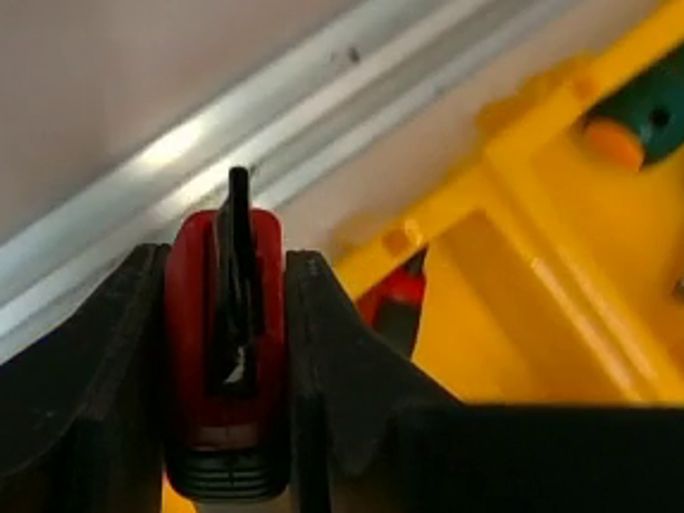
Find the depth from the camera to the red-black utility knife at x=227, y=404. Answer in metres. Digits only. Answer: 0.119
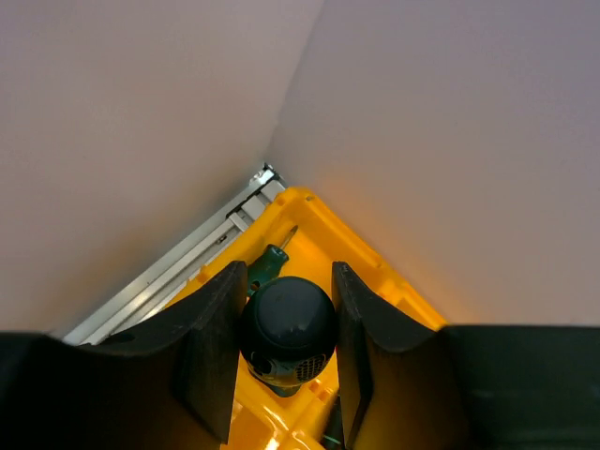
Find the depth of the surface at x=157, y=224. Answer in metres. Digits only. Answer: 0.269
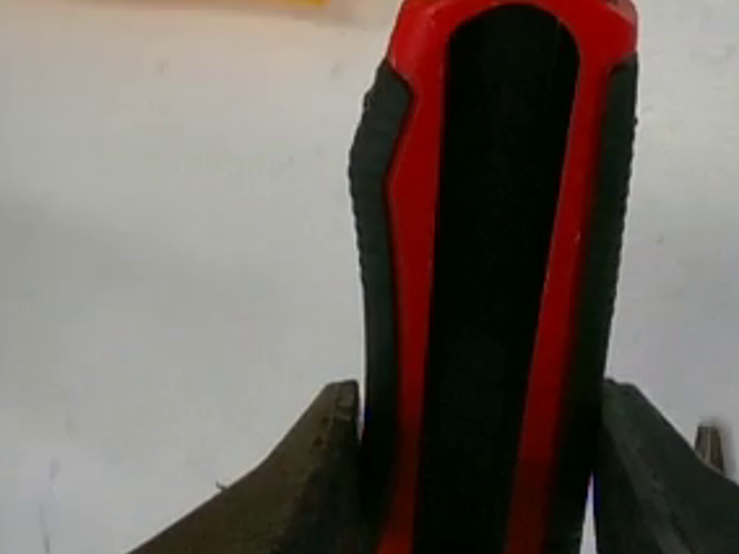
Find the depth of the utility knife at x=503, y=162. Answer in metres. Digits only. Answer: 0.121
